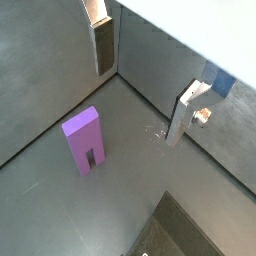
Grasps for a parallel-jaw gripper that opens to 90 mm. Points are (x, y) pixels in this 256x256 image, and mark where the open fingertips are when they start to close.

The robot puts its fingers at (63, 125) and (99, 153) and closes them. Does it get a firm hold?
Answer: Yes

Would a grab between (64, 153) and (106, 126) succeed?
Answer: Yes

